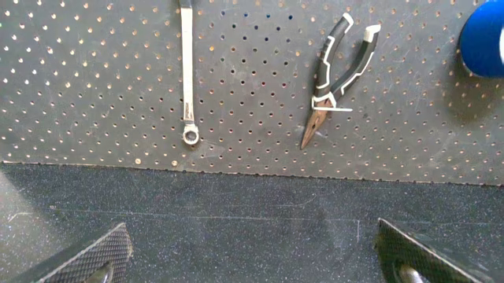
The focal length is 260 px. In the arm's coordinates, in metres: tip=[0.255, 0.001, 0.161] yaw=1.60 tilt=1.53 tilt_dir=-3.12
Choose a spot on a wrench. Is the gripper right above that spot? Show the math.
Wrench: at (187, 71)
Going straight down, the gripper lands: below the picture
Offset right in the picture ≈ -0.088 m
Offset up in the picture ≈ 0.241 m
Picture right, in the arm's axes = (cos(yaw), sin(yaw)) = (cos(1.60), sin(1.60)) = (-0.029, 1.000)
Picture up, in the arm's axes = (-sin(yaw), cos(yaw)) = (-1.000, -0.029)
Move = offset right × picture right + offset up × picture up = -0.088 × (-0.029, 1.000) + 0.241 × (-1.000, -0.029) = (-0.238, -0.095) m
Goal = tip + move = (0.255, 0.001) + (-0.238, -0.095) = (0.017, -0.094) m
Length of the move = √((-0.238)² + (-0.095)²) = 0.256 m
Lined up (within 0.02 m)? 0.256 ≥ 0.02, so no
